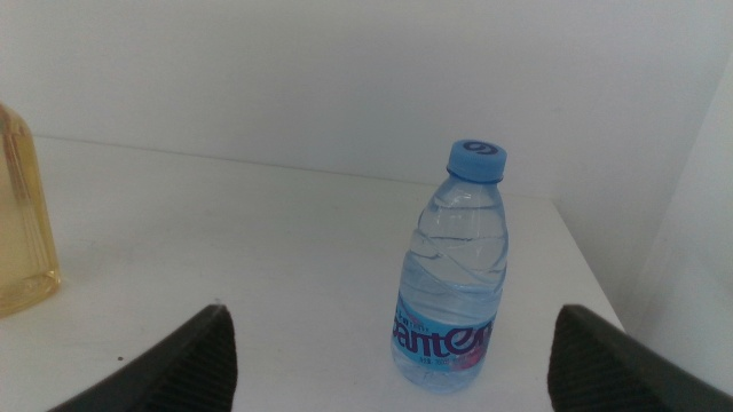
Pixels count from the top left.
Query: Is the round blue cap @ x=477, y=160 closer to the image's left edge than to its right edge?
Result: no
Query: If the image is split into two equal columns numbered 0 and 1 from the left, which holds the round blue cap @ x=477, y=160, column 1 or column 0?
Result: column 1
Query: Suppose the round blue cap @ x=477, y=160 exactly fills one box and the bottle @ x=454, y=267 exactly fills another. Which box holds the round blue cap @ x=477, y=160, the smaller box or the bigger box?
Result: the smaller box
Query: In the sentence 'the round blue cap @ x=477, y=160 is ___ than the bottle @ x=454, y=267', which word makes the sentence false, smaller or bigger?
Result: bigger
